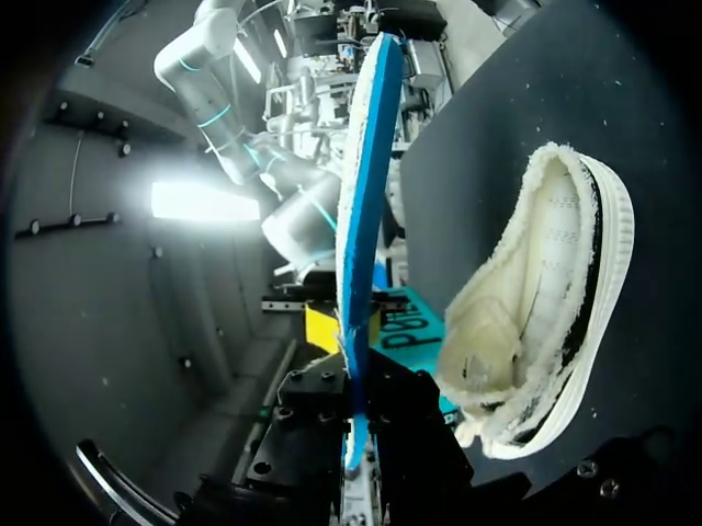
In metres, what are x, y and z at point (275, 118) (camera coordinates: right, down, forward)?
(-0.509, -0.940, 1.158)

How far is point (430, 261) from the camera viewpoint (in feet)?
1.569

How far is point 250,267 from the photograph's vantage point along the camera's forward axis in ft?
13.862

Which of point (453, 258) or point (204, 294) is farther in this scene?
point (204, 294)

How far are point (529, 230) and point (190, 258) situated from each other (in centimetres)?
340.0

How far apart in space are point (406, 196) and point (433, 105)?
1.607 m

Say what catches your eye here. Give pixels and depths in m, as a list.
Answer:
- shoe (548,318): 0.139 m

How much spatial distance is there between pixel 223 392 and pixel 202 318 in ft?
4.262

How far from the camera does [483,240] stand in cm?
25.8

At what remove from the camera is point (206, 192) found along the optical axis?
1999 mm

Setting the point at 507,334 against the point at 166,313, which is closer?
the point at 507,334

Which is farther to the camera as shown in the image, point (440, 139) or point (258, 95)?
point (258, 95)

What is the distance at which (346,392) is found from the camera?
0.250 ft

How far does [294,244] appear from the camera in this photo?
35.1 centimetres

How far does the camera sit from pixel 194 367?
2.424 metres

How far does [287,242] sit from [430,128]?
1.083 ft

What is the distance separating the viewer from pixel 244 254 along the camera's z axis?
3983mm

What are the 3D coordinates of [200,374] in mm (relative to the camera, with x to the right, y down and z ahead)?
(-2250, 1497, 2505)
